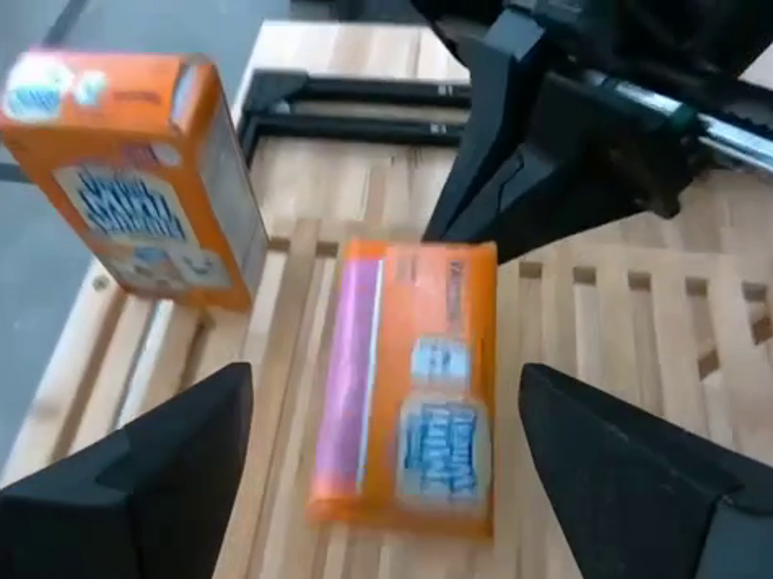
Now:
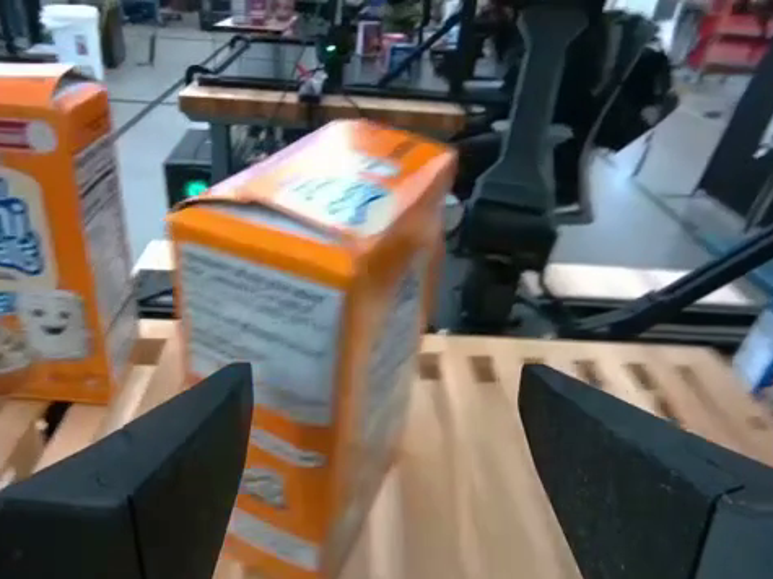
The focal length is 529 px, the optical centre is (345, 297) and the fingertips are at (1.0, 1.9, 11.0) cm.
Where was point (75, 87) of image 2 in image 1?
[185, 85]
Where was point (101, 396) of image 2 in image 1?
[243, 307]
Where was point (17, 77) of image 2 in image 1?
[136, 95]
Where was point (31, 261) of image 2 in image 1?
[175, 232]
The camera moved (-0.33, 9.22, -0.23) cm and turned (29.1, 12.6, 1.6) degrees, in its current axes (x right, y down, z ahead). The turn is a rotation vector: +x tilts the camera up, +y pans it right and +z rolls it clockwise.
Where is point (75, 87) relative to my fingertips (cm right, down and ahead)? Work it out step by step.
Match in image 1: (185, 85)
Lens distortion: small
With the camera's turn undone = (185, 85) rotated by (-29.1, -12.6, -1.6) degrees = (58, 366)
Shift in y = 366 - 87 = 279 px
Pixels from centre = 366 - 297 = 69 px
Depth = (focal length * move down - pixels from centre * move ahead) / shift = (529 * 9.22 - 69 * (-0.23)) / 279 = (4877.38 - (-15.87)) / 279 = 4893.25 / 279 = 17.5 cm
Right of the camera ~ -9.0 cm
Down from the camera ~ -7.1 cm
From the fingertips = (right, down, depth) - fingertips = (-9.0, -7.1, 17.5) - (1.0, 1.9, 11.0) = (-10.0, -9.0, 6.5) cm
Would the fingertips close on that exact spot? no
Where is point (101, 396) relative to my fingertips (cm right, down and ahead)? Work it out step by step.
Match in image 1: (243, 307)
Lens distortion: small
With the camera's turn undone = (243, 307) rotated by (-29.1, -12.6, -1.6) degrees = (88, 625)
Shift in y = 625 - 396 = 229 px
Pixels from centre = 625 - 297 = 328 px
Depth = (focal length * move down - pixels from centre * move ahead) / shift = (529 * 9.22 - 328 * (-0.23)) / 229 = (4877.38 - (-75.44)) / 229 = 4952.82 / 229 = 21.6 cm
Right of the camera = (x - centre x) * depth / focal length = (101 - 345) * 21.6 / 529 = -10.0 cm
Down from the camera = (y - centre y) * depth / focal length = (396 - 297) * 21.6 / 529 = 4.0 cm
From the fingertips = (right, down, depth) - fingertips = (-10.0, 4.0, 21.6) - (1.0, 1.9, 11.0) = (-11.0, 2.1, 10.6) cm
Would the fingertips close on that exact spot? no
